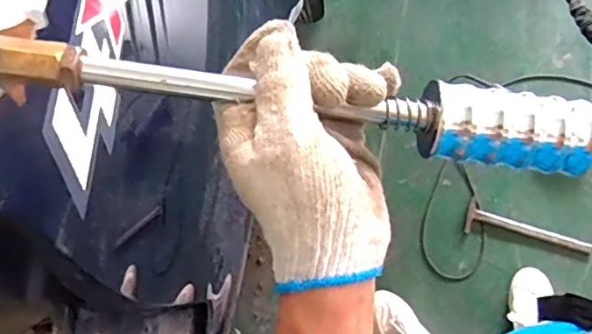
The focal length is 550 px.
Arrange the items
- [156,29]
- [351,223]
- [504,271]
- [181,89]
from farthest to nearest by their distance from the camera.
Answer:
[504,271] → [156,29] → [181,89] → [351,223]

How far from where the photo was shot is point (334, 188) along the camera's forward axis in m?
0.268

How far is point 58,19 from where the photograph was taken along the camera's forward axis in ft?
1.191

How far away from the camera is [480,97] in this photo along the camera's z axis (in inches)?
11.82

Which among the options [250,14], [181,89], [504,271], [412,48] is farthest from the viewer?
[412,48]

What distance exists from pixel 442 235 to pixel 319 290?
1179mm

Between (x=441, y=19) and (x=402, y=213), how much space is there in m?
0.554

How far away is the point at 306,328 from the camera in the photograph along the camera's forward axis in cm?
28.4

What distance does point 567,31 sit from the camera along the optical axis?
1.407 m

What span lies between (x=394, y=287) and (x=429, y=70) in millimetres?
586

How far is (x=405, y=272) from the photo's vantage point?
1.395m

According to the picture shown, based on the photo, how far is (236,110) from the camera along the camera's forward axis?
0.300 meters

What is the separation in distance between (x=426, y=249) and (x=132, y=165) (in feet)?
3.525

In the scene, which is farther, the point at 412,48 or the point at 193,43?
the point at 412,48

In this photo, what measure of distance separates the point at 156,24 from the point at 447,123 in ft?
0.949

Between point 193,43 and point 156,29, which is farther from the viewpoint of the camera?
point 193,43

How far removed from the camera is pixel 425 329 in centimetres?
132.0

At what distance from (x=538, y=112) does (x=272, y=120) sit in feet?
0.504

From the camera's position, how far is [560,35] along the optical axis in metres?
1.420

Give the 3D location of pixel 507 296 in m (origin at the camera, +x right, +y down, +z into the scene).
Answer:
(0.520, 0.314, 1.340)

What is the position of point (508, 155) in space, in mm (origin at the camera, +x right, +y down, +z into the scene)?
(125, -6, 312)

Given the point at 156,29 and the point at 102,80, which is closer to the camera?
the point at 102,80

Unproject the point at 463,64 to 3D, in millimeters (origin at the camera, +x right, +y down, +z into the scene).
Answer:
(473, -286, 1476)
